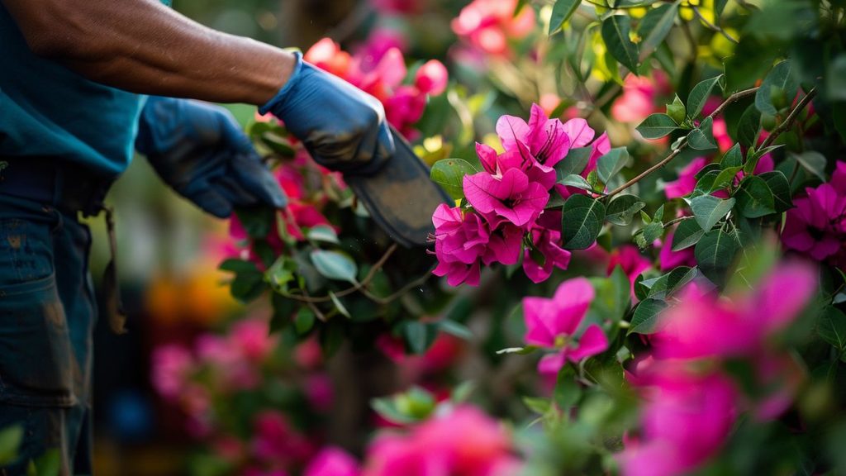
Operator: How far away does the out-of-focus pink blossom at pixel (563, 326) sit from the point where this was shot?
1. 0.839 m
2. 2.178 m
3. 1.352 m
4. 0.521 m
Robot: 3. 1.352 m
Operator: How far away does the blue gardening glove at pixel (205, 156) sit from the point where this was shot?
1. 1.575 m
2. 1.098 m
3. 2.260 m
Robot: 1. 1.575 m
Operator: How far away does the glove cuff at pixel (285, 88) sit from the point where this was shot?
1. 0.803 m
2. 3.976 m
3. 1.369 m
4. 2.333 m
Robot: 3. 1.369 m
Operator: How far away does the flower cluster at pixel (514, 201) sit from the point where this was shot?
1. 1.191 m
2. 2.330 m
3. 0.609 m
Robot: 1. 1.191 m
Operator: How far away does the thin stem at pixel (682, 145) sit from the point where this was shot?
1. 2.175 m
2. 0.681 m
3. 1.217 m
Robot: 3. 1.217 m
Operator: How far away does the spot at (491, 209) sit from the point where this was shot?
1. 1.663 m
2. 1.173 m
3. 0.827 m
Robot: 2. 1.173 m
